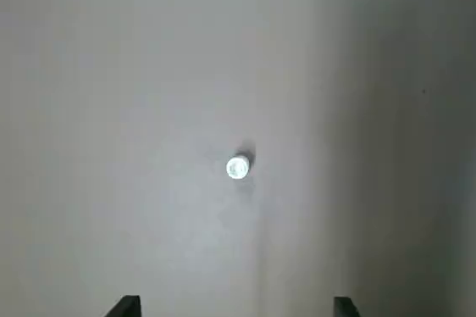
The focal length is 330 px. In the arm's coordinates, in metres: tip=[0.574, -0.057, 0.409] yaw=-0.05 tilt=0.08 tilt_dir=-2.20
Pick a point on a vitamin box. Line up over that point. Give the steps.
Vitamin box: pixel (236, 167)
Where the gripper would land: (266, 178)
Error right in the picture: about -0.045 m
Error up in the picture: about 0.024 m
Picture right, in the arm's axes = (cos(yaw), sin(yaw)) = (cos(-0.05), sin(-0.05)) = (0.999, -0.050)
Picture up, in the arm's axes = (-sin(yaw), cos(yaw)) = (0.050, 0.999)
Move = error right * picture right + error up * picture up = -0.045 * (0.999, -0.050) + 0.024 * (0.050, 0.999) = (-0.044, 0.026) m
Goal = tip + move = (0.574, -0.057) + (-0.044, 0.026) = (0.530, -0.031) m
Distance to move = sqrt((-0.044)^2 + 0.026^2) = 0.051 m
Lined up to begin with (within 0.02 m)? 0.051 >= 0.02, so no
